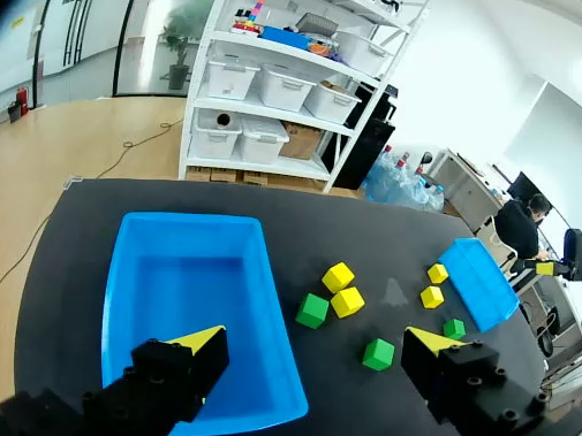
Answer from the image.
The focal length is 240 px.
Nearer to camera: the surface at (x=264, y=131), or the surface at (x=462, y=169)?
Answer:
The surface at (x=264, y=131).
Estimate how far the surface at (x=264, y=131) lies from the surface at (x=433, y=214) in the physical scene. I need it in inches.
Answer:
44.7 in.
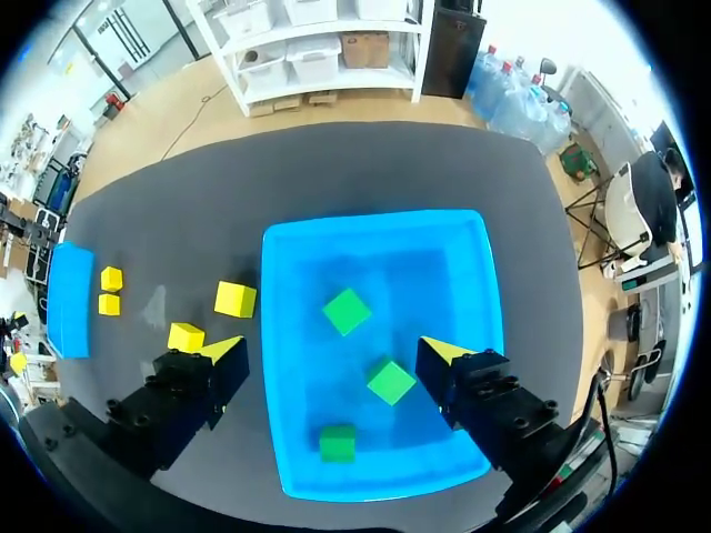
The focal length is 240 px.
Nearer to camera: the surface at (x=484, y=187), or the surface at (x=464, y=83)?
Answer:
The surface at (x=484, y=187).
Estimate how far the surface at (x=342, y=395) lies from the surface at (x=464, y=83) in the physical scene. I need it in inches.
Answer:
66.8 in.
